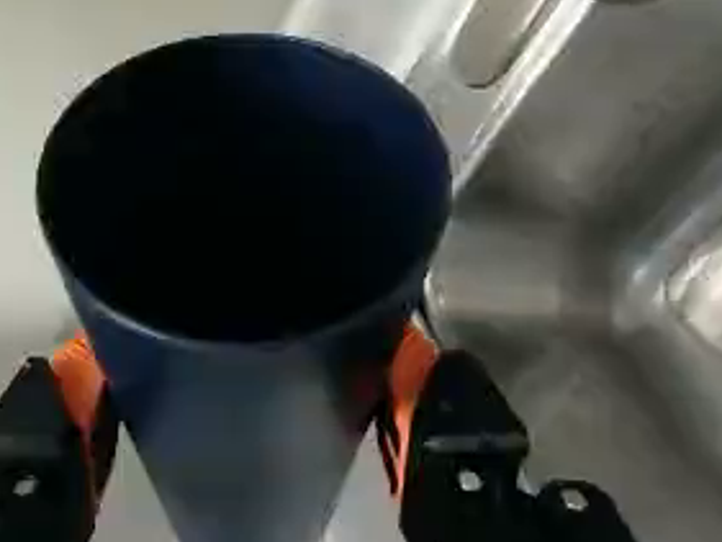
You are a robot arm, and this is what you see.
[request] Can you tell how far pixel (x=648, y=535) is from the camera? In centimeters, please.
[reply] Roughly 38.8 centimeters.
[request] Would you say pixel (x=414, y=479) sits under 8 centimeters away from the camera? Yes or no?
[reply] no
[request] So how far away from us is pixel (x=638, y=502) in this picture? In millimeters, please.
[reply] I'd estimate 405 millimeters.
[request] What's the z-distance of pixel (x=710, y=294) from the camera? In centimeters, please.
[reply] 49.8 centimeters or so.
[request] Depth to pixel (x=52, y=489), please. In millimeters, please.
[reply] Around 118 millimeters.
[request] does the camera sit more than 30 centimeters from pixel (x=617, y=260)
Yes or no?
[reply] yes
